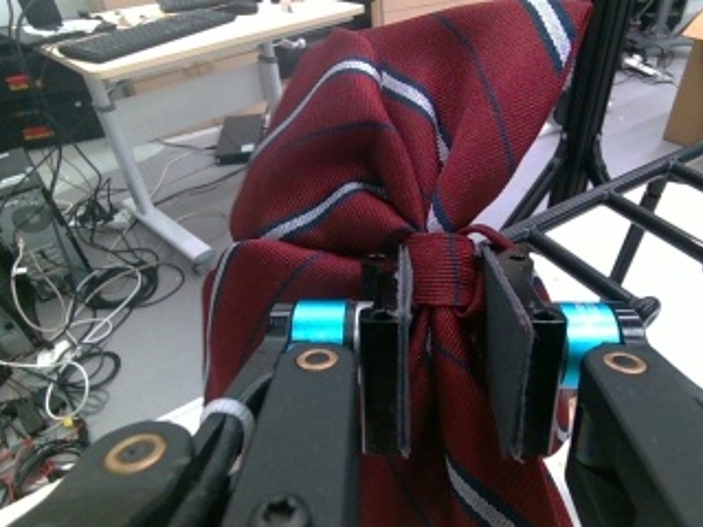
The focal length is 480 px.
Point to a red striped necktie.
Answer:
(394, 143)

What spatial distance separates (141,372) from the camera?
124.8 cm

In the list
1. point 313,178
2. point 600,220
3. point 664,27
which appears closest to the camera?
point 313,178

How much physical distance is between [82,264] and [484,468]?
1.61 meters

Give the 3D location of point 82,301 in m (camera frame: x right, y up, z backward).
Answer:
(-0.761, -0.109, -1.433)

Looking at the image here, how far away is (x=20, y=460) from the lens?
3.593 feet

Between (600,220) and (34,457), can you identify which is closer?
(600,220)

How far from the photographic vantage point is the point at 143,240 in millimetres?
1681

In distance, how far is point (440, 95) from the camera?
3.82 inches

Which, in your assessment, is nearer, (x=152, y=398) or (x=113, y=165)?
(x=152, y=398)

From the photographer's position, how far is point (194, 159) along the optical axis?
2152 mm

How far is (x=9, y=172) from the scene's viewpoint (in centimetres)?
139.1

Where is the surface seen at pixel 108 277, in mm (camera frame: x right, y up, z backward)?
(-729, -43, -1517)

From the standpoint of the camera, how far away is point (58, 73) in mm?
2162

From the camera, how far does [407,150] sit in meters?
0.10

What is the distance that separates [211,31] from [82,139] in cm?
143.3

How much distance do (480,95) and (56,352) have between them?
144.1cm

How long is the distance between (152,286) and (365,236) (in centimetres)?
151.5
